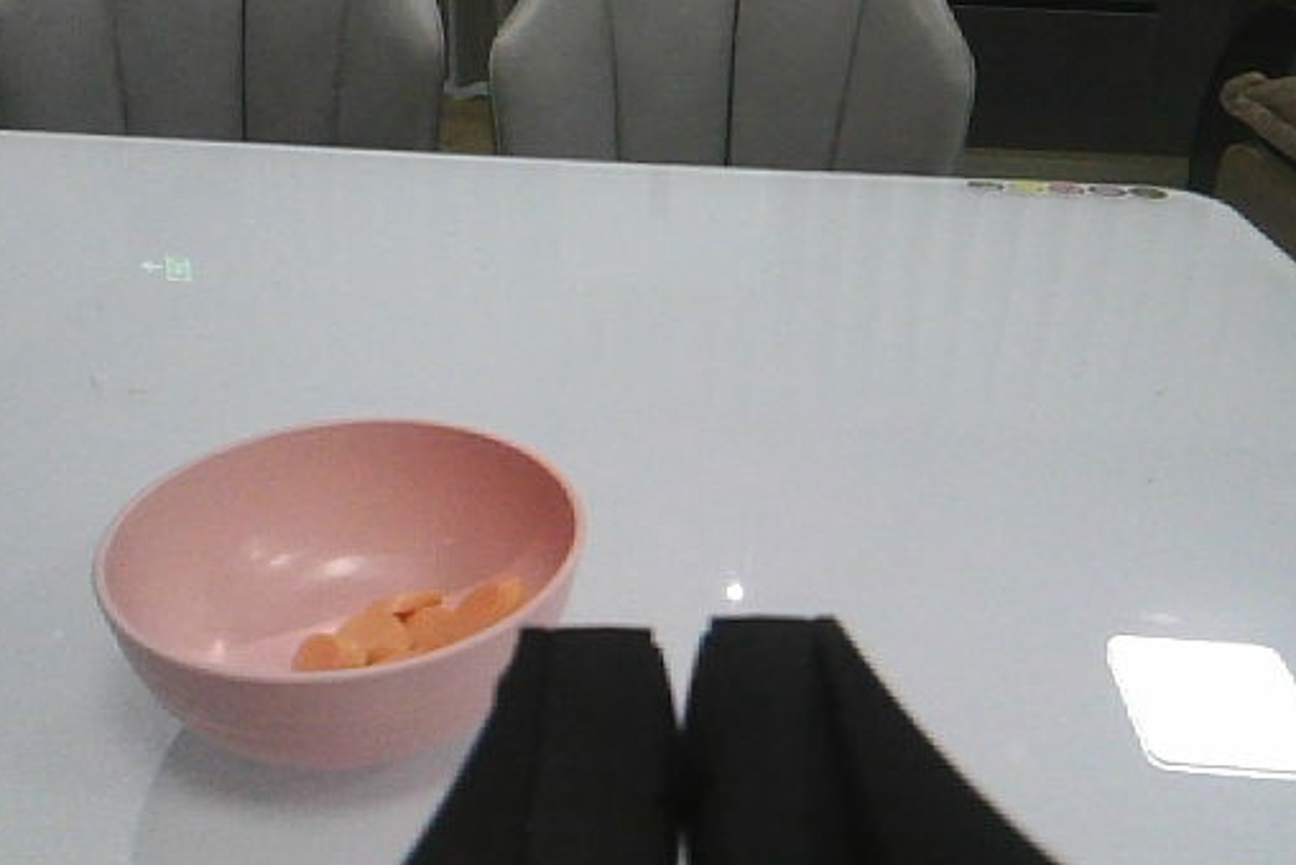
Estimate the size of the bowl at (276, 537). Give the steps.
Physical size ≈ 12.2 cm
Edge pixels: (98, 593), (567, 593)
Apparent size = 567 - 98 = 469 px
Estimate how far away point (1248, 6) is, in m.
1.967
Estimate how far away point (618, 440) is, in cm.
53.6
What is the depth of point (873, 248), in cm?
76.4
